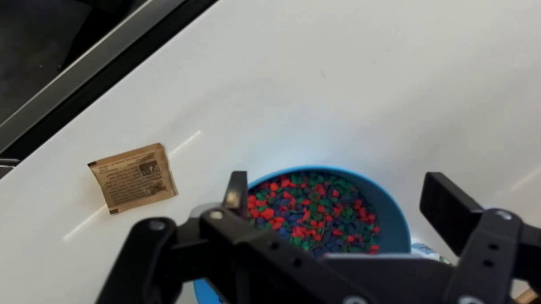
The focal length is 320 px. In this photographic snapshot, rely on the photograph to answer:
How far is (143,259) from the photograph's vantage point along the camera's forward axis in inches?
3.60

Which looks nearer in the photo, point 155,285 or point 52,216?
point 155,285

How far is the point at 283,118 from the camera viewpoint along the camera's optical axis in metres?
0.30

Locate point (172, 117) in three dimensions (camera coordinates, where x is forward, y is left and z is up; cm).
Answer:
(28.1, 8.4, 3.0)

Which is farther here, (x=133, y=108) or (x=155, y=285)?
(x=133, y=108)

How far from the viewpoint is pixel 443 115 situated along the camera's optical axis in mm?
321

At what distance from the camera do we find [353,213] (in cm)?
28.1

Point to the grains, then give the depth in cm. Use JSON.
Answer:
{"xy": [297, 207], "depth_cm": 27.0}

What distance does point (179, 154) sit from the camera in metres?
0.29

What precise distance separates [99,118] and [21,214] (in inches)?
4.31

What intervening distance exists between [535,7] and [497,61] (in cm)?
5.7

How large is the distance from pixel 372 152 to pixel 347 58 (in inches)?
3.71

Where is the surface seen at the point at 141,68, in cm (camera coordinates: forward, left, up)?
(26.9, 10.7, 6.9)

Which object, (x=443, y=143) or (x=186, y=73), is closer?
(x=186, y=73)

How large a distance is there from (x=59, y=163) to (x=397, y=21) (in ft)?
1.04

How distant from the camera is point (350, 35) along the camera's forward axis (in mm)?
286

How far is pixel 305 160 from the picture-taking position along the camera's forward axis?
12.24 inches

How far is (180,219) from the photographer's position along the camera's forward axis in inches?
12.10
